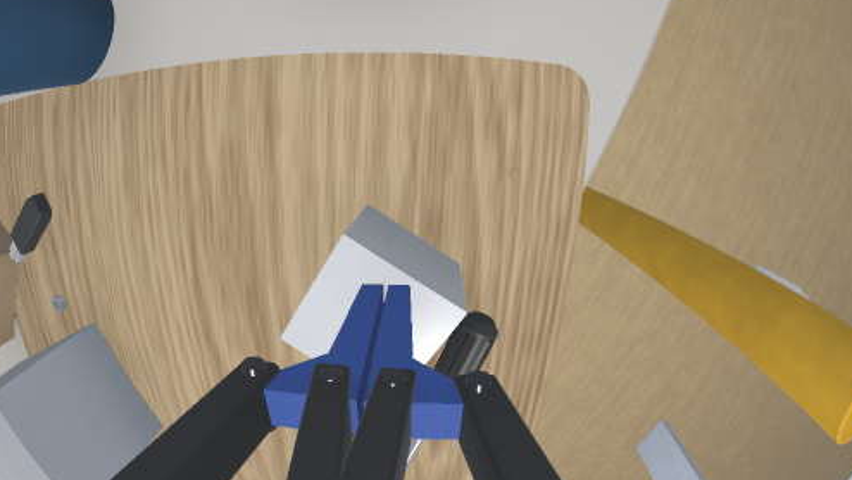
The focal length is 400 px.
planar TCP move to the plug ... 209 mm to the left, 7 mm up
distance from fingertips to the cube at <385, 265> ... 10 mm
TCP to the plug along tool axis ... 36 mm
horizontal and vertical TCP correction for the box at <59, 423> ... 166 mm to the left, 79 mm down
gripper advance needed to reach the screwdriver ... 25 mm
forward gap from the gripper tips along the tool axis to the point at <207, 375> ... 43 mm
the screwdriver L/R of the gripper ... right
